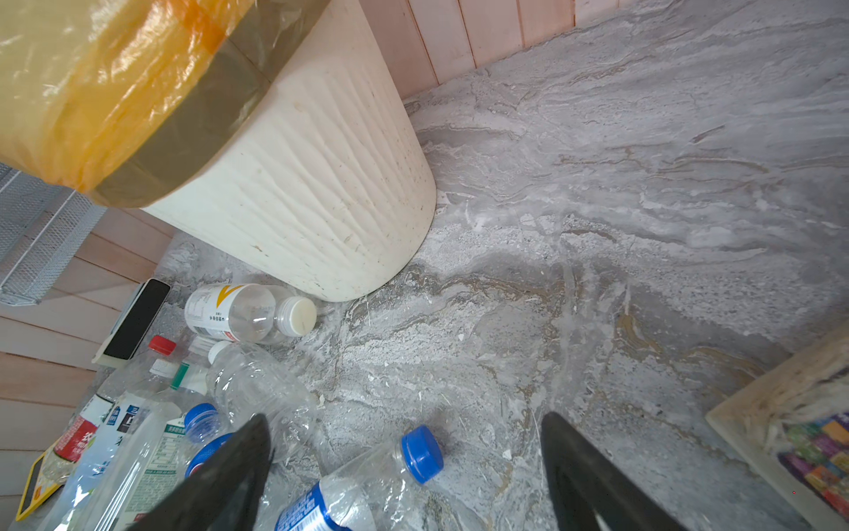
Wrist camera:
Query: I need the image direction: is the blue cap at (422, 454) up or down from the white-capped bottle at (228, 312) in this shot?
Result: down
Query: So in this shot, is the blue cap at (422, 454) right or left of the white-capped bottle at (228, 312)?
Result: right
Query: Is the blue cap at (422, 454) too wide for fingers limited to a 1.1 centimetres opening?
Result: yep
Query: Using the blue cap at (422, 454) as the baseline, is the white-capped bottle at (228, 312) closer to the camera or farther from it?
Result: farther
